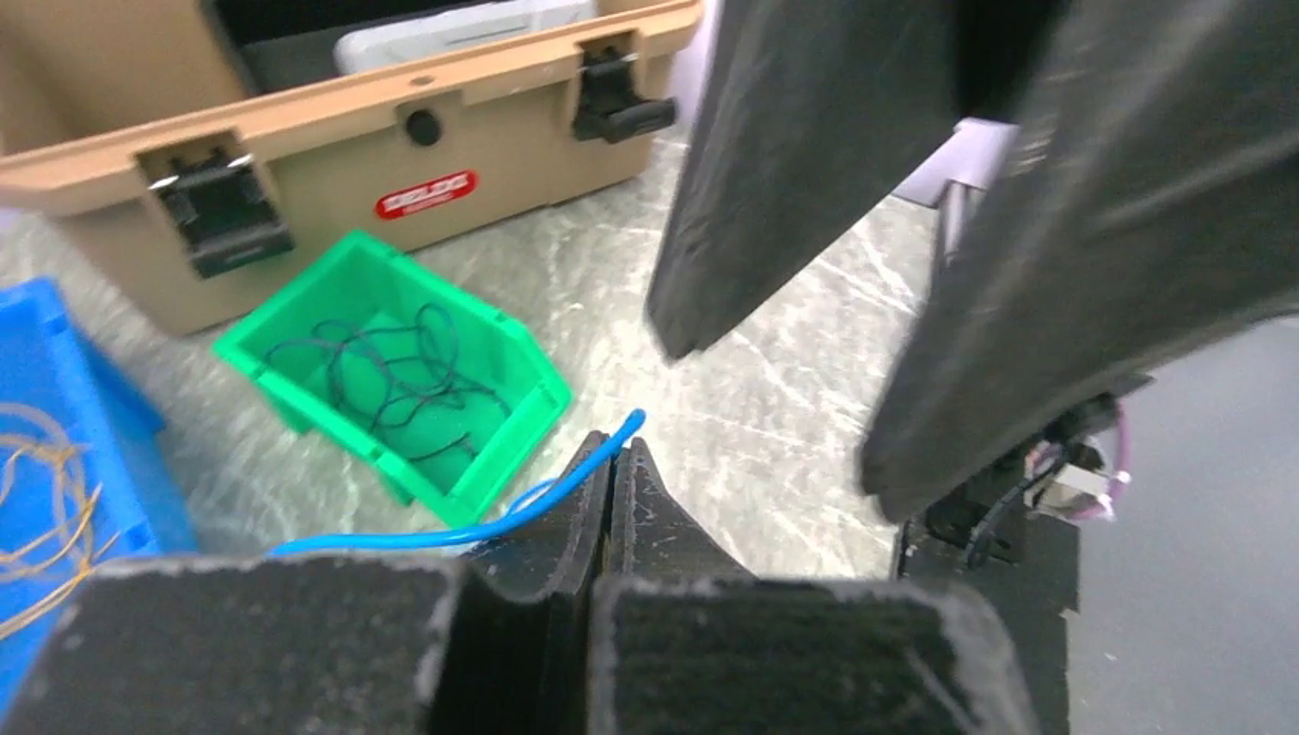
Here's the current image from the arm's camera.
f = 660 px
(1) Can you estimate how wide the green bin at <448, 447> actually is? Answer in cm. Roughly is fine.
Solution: 12 centimeters
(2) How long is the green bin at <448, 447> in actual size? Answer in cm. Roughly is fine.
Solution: 18 centimeters
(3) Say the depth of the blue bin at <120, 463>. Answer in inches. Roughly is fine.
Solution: 12 inches
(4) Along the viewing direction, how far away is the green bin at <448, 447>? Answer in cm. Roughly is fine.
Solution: 45 centimeters
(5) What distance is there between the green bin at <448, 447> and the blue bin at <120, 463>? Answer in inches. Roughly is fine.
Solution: 7 inches
